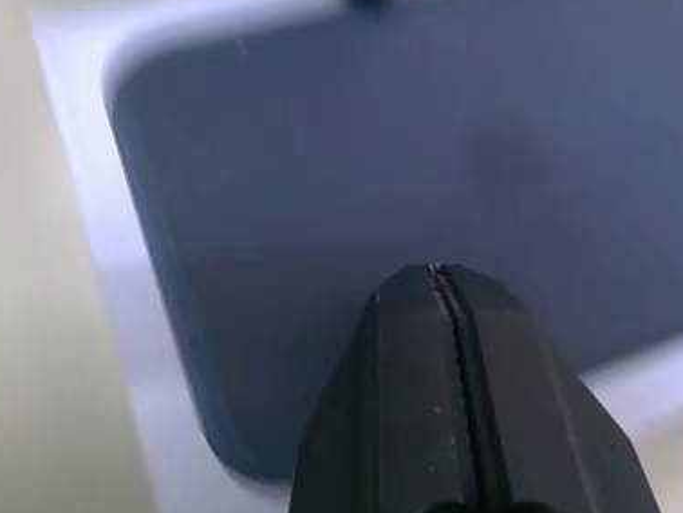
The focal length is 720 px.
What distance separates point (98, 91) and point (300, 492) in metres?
0.07

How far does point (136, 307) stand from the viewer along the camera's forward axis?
102 millimetres

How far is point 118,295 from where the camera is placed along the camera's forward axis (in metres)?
0.10

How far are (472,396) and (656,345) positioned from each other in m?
0.05

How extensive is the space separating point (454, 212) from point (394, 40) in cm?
3.3

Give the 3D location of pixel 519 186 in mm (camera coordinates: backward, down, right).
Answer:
(-107, -11, 27)

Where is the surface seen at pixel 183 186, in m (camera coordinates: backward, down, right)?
(-0.104, -0.010, -0.023)

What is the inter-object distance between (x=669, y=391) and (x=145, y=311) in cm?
7.5

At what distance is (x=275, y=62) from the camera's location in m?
0.11

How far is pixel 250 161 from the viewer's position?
10.5 centimetres

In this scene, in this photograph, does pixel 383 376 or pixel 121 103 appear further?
pixel 121 103

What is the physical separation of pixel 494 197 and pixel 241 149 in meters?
0.04

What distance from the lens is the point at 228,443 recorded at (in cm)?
9.2

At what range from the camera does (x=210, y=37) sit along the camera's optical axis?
0.12 m

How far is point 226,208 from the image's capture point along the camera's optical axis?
4.03 inches

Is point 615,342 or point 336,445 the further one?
point 615,342

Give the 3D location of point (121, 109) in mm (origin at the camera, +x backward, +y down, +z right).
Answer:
(-109, -22, -33)

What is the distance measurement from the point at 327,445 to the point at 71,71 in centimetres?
8.3

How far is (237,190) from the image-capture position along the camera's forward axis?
10.4 cm

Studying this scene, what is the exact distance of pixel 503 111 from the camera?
0.11m

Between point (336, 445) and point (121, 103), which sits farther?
point (121, 103)
